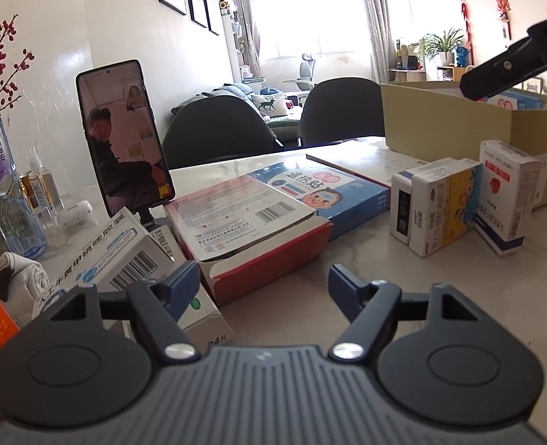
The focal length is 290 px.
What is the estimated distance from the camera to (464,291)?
176mm

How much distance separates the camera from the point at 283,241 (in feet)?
0.66

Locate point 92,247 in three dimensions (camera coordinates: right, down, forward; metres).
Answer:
(-0.142, 0.023, 0.193)

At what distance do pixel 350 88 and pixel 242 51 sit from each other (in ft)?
12.48

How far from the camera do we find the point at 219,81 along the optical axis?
2.63m

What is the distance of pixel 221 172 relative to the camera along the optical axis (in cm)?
48.2

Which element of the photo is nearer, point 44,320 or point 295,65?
point 44,320

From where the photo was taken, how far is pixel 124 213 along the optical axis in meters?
0.21

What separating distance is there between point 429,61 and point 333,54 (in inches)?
66.30

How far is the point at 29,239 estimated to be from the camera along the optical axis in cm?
29.5

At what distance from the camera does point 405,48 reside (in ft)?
12.30

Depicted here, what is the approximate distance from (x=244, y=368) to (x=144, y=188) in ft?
0.83

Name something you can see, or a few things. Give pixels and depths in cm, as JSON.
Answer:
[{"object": "red-edged box", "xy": [250, 232], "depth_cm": 21.6}]

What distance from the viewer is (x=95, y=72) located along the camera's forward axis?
22.6 centimetres

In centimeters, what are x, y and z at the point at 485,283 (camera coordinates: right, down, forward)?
(16.6, 5.1, 17.5)

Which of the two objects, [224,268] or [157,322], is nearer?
[157,322]

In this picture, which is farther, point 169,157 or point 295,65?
point 295,65

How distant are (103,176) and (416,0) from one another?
4.71m
